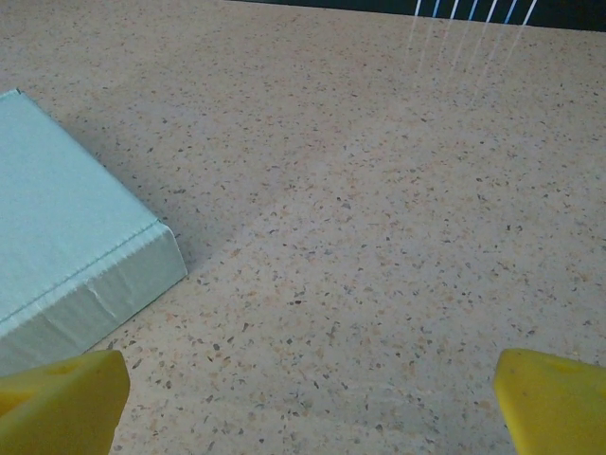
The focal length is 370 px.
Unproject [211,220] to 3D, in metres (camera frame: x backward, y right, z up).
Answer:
(-0.213, -0.053, 0.006)

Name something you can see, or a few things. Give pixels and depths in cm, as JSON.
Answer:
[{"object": "paper box", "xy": [66, 236], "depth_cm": 15.2}]

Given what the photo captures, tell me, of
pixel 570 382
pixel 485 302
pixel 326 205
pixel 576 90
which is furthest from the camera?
pixel 576 90

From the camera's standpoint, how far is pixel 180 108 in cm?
27.9

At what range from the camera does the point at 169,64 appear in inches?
12.47

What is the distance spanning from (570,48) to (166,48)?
0.380 meters

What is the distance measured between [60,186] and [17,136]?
0.167 feet

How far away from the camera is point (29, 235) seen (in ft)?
0.498

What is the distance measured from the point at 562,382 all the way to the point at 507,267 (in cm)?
14.0

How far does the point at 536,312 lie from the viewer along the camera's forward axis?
0.182 m

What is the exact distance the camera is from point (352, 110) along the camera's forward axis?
0.925ft

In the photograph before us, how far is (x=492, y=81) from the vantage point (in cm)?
31.2

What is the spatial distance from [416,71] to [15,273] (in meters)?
0.314

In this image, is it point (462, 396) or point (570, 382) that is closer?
point (570, 382)

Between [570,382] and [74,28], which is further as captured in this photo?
[74,28]

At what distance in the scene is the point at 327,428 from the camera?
149 millimetres

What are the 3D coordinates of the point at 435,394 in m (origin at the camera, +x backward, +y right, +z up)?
(-0.158, 0.056, -0.070)

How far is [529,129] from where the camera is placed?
273mm
